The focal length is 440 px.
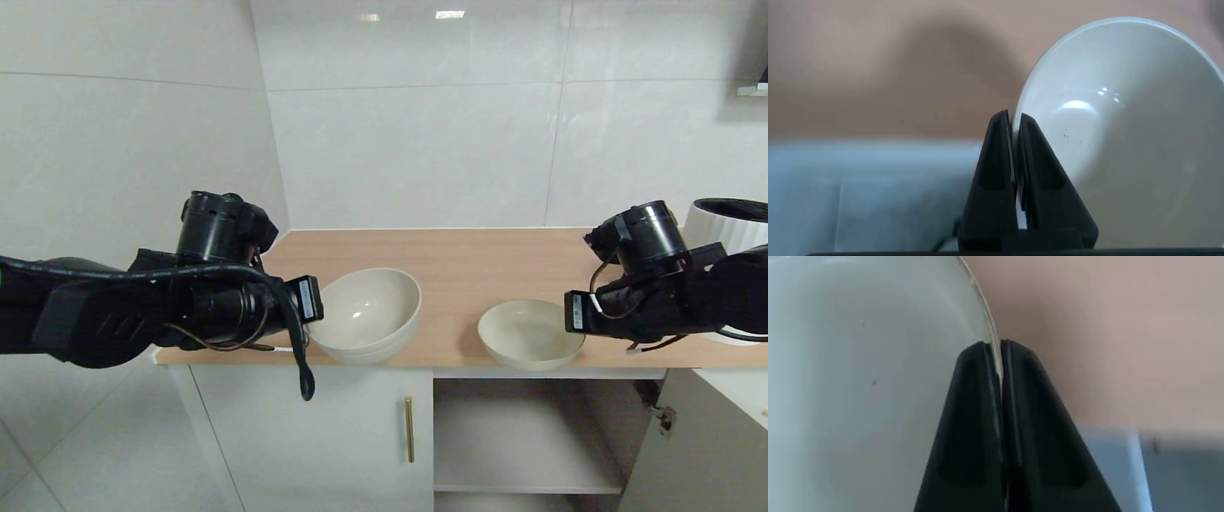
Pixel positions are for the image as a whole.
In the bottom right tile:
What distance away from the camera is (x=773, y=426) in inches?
6.68

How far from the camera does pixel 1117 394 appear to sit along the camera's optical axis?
0.180 m

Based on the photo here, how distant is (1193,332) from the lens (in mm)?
179

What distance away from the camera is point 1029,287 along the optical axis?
0.189 metres

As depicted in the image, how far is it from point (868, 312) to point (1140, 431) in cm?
11.8

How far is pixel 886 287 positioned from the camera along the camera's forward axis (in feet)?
0.542

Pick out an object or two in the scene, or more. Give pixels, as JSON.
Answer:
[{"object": "shallow cream bowl", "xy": [793, 381]}]

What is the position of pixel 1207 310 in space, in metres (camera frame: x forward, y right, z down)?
(0.179, 0.084, -0.029)

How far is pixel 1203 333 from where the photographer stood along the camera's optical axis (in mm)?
178

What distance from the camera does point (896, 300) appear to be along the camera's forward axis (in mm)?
164

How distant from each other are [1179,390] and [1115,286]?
50 mm

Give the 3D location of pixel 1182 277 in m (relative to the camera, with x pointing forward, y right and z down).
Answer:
(0.181, 0.076, -0.044)

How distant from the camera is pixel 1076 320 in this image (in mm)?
185

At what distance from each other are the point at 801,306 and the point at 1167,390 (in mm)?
152
